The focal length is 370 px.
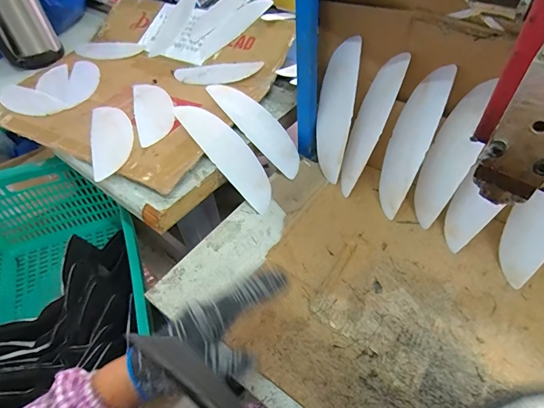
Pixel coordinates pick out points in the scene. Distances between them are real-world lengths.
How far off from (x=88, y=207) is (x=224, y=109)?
1.831 feet

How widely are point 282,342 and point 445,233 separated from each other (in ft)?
0.947

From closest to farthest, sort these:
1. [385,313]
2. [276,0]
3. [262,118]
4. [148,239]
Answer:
[385,313]
[262,118]
[276,0]
[148,239]

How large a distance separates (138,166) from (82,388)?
0.364m

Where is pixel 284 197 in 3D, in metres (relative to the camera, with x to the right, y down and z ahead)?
(0.021, -0.011, 0.626)

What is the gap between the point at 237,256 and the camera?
0.566 metres

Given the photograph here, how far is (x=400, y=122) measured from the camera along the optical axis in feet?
1.876

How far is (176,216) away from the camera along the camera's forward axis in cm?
58.4

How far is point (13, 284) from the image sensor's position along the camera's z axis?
0.938 metres

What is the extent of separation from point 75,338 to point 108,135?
1.259 ft

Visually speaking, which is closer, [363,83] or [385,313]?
[385,313]

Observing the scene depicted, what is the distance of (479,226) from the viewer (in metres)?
0.507

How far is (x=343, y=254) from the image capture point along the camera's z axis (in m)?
0.541

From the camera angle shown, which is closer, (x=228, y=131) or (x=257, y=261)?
(x=257, y=261)

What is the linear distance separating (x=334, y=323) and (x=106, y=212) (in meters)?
0.794

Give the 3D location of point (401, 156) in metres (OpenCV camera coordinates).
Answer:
(0.198, -0.073, 0.567)

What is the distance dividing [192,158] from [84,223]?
0.608 metres

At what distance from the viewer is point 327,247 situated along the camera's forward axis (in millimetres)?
555

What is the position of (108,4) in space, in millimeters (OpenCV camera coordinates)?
(-455, -554, 1027)

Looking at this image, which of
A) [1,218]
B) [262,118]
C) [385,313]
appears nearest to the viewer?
[385,313]

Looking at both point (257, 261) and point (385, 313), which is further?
point (257, 261)

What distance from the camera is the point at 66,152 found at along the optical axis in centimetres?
65.8

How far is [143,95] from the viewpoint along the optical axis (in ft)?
2.466
